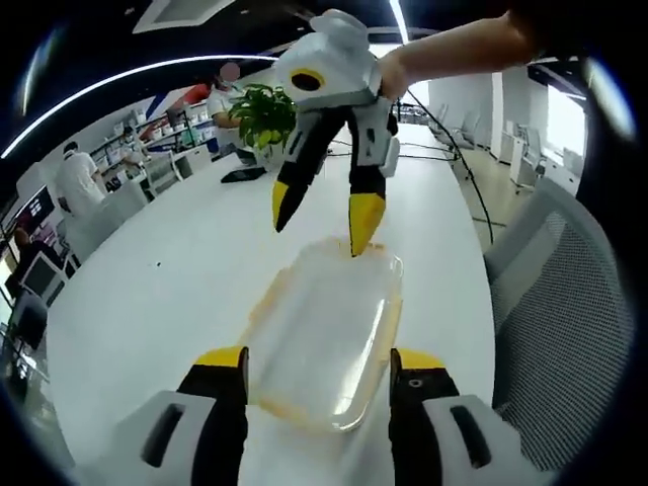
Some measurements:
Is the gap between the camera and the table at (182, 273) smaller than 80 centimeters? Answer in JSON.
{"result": true}
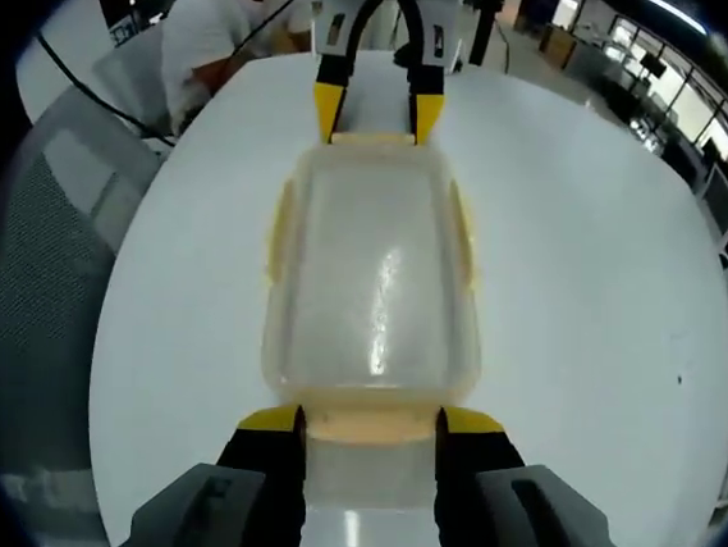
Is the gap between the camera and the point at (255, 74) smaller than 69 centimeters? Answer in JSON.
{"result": true}
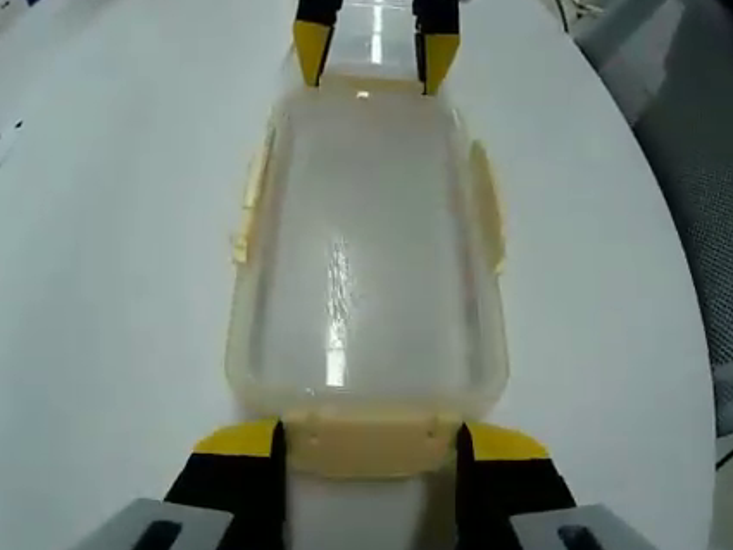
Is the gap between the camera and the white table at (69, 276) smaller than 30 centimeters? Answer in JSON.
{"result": true}
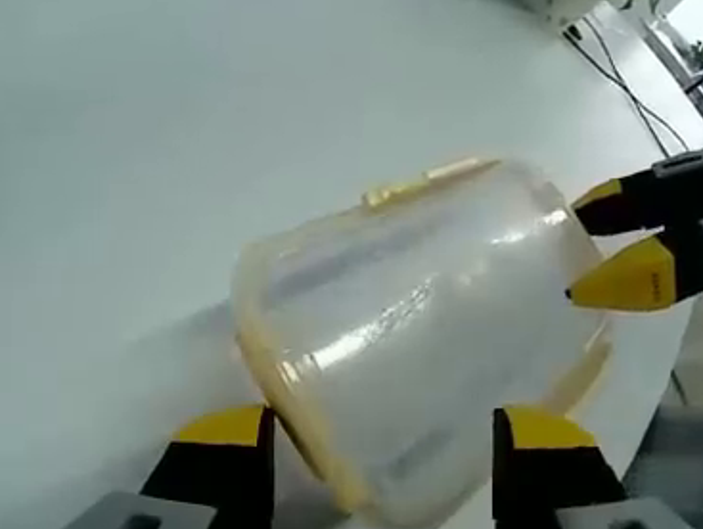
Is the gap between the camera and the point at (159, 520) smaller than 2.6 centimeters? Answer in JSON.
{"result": false}
